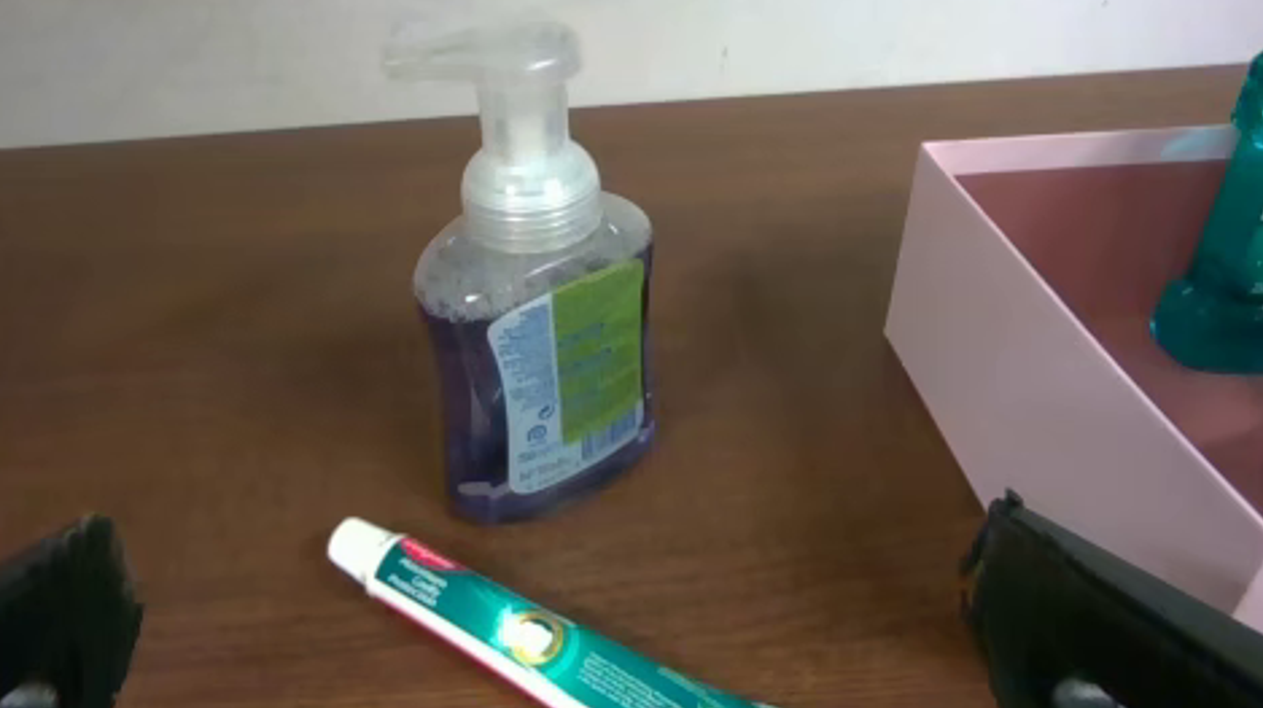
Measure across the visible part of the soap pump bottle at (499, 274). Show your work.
Actual size ≈ 7.1 cm
Edge pixels: (417, 286), (649, 253)
Apparent size = √((649 - 417)² + (286 - 253)²) = 234 px
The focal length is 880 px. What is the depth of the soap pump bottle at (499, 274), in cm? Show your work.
Distance from the camera = focal length × actual size / apparent size = 880 × 7.1 / 234 = 26.7 cm
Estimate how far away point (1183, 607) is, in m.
0.069
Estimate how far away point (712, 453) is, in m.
0.331
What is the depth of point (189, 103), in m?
0.600
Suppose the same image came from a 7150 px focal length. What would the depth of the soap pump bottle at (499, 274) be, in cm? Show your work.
Distance from the camera = focal length × actual size / apparent size = 7150 × 7.1 / 234 = 216.9 cm
